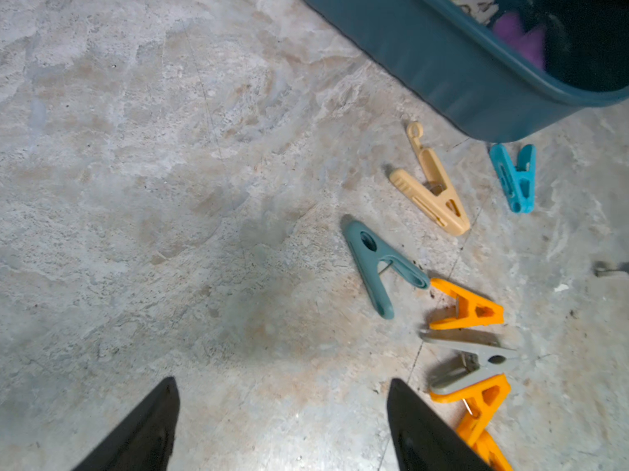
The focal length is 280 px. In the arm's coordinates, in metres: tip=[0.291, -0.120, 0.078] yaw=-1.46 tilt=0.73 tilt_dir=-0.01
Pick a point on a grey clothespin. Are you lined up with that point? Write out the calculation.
Grey clothespin: at (487, 360)
Going straight down, the gripper lands at: (271, 352)
Offset right in the picture ≈ 0.126 m
Offset up in the picture ≈ -0.006 m
Picture right, in the arm's axes = (cos(yaw), sin(yaw)) = (cos(-1.46), sin(-1.46)) = (0.111, -0.994)
Picture up, in the arm's axes = (-sin(yaw), cos(yaw)) = (0.994, 0.111)
Move = offset right × picture right + offset up × picture up = 0.126 × (0.111, -0.994) + (-0.006) × (0.994, 0.111) = (0.008, -0.126) m
Goal = tip + move = (0.291, -0.120) + (0.008, -0.126) = (0.299, -0.246) m
Distance to move = √(0.008² + (-0.126)²) = 0.126 m
Lined up (within 0.02 m)? 0.126 ≥ 0.02, so no
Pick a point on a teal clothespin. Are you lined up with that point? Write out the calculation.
Teal clothespin: at (372, 252)
Going straight down, the gripper lands at: (271, 352)
Offset right in the picture ≈ 0.058 m
Offset up in the picture ≈ 0.053 m
Picture right, in the arm's axes = (cos(yaw), sin(yaw)) = (cos(-1.46), sin(-1.46)) = (0.111, -0.994)
Picture up, in the arm's axes = (-sin(yaw), cos(yaw)) = (0.994, 0.111)
Move = offset right × picture right + offset up × picture up = 0.058 × (0.111, -0.994) + 0.053 × (0.994, 0.111) = (0.059, -0.052) m
Goal = tip + move = (0.291, -0.120) + (0.059, -0.052) = (0.350, -0.172) m
Distance to move = √(0.059² + (-0.052)²) = 0.079 m
Lined up (within 0.02 m)? 0.079 ≥ 0.02, so no
